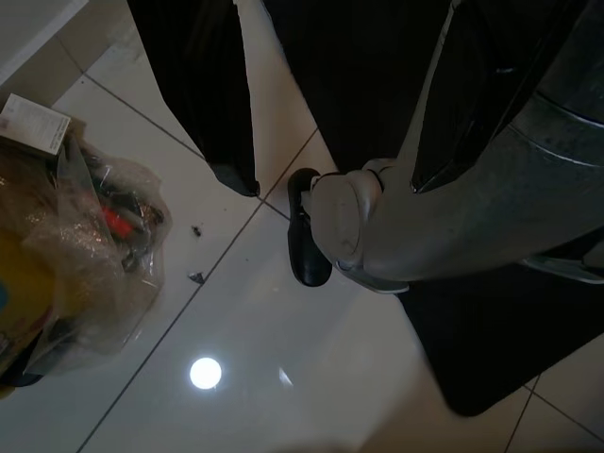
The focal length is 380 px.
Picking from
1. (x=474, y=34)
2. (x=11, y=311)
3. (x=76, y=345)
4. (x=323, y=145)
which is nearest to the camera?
(x=474, y=34)

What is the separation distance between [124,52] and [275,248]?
0.405 meters

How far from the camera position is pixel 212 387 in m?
0.551

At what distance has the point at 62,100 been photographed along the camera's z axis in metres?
0.564

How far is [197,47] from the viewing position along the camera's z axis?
2.65 inches

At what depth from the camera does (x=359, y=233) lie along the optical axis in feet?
0.884

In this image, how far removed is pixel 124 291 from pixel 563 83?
1.642 feet

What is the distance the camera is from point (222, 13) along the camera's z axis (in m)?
0.072

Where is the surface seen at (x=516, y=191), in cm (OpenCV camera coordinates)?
(7.7, -1.5, 13.0)

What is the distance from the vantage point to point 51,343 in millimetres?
444

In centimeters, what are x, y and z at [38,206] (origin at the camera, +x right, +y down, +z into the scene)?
(-33.3, -3.5, 46.4)

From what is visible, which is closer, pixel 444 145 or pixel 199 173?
pixel 444 145

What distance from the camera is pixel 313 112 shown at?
2.149 ft

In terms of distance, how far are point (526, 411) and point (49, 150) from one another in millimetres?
893

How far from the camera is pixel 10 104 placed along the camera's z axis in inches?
18.61

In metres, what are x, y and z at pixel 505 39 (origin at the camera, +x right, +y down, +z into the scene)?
(0.038, -0.036, 0.068)

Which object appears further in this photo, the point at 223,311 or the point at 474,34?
the point at 223,311

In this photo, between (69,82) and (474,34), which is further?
(69,82)

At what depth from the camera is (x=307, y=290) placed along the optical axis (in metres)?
0.604

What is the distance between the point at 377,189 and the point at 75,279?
0.383m

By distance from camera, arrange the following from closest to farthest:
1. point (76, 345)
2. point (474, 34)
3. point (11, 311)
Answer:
1. point (474, 34)
2. point (11, 311)
3. point (76, 345)

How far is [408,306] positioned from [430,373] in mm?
121

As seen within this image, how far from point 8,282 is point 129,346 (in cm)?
21.5
